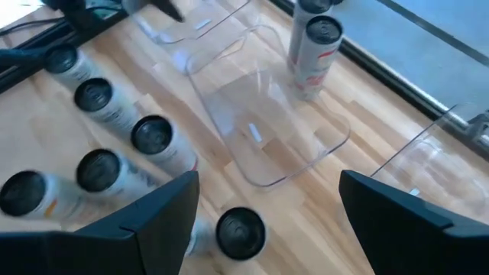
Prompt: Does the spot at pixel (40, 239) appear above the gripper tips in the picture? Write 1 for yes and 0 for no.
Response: 0.

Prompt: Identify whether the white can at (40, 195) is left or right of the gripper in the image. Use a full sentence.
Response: To reach the white can at (40, 195), the hand has to go left.

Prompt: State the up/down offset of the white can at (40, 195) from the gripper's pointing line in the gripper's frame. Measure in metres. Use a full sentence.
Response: To bring the jaws onto the white can at (40, 195) vertically in the wrist view, the gripper should travel 0.106 metres down.

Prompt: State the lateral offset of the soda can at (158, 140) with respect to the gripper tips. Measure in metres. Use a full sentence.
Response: Centering the tool tip on the soda can at (158, 140) calls for a sideways translation of 0.122 metres left.

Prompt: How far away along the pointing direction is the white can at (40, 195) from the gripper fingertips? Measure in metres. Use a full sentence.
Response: The axial distance from the jaws to the white can at (40, 195) is 0.143 metres.

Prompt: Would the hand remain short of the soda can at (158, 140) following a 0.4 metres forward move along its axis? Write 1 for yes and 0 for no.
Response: 0

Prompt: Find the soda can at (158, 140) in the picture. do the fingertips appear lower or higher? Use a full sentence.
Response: The fingertips are lower in the picture.

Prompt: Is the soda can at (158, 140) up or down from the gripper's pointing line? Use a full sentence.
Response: In gripper coordinates, pointing straight at the soda can at (158, 140) requires the gripper to move down.

